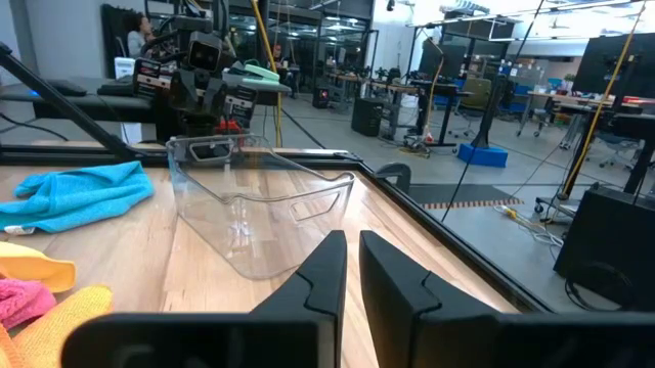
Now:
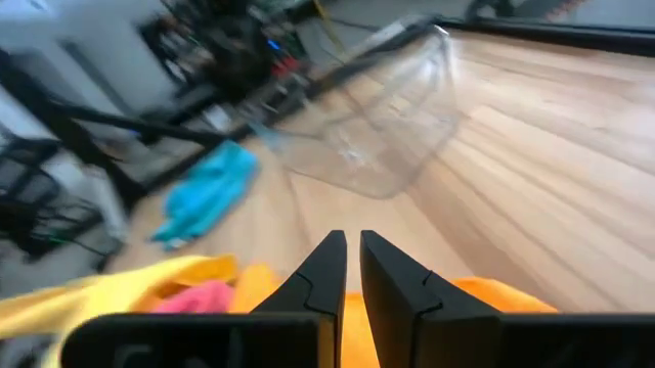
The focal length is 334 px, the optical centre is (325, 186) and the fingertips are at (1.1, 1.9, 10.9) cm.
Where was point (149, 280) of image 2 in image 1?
out of view
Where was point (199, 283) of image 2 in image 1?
[19, 279]
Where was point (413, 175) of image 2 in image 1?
[283, 271]
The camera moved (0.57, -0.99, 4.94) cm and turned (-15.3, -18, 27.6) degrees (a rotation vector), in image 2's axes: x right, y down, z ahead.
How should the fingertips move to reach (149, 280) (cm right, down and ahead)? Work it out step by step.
Same point in image 1: out of view, so can't triangulate
Estimated depth ≈ 29.4 cm
Right of the camera = (x - centre x) · depth / focal length = (149 - 325) · 29.4 / 334 = -15.5 cm
Down from the camera = (y - centre y) · depth / focal length = (280 - 186) · 29.4 / 334 = 8.3 cm
Offset = (right, down, depth) - fingertips = (-15.5, 8.3, 29.4) - (1.1, 1.9, 10.9) = (-16.6, 6.4, 18.5) cm
Between the fingers? no
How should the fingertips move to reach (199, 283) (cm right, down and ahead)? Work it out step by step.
Same point in image 1: (19, 279)
Lens distortion: small
Corrected for the turn = (19, 279) rotated by (15.3, 18, -27.6) degrees = (221, 261)
Disparity in x = 221 - 199 = 22 px
Pixels from centre = 221 - 325 = -104 px
Depth = (focal length · move right - pixels from centre · move ahead) / disparity = (334 · 0.57 - (-104) · 4.94) / 22 = (190.38 - (-513.76)) / 22 = 704.14 / 22 = 32.0 cm
Right of the camera ≈ -12.2 cm
Down from the camera ≈ 9.4 cm
Offset = (right, down, depth) - fingertips = (-12.2, 9.4, 32.0) - (1.1, 1.9, 10.9) = (-13.3, 7.5, 21.1) cm
Between the fingers? no
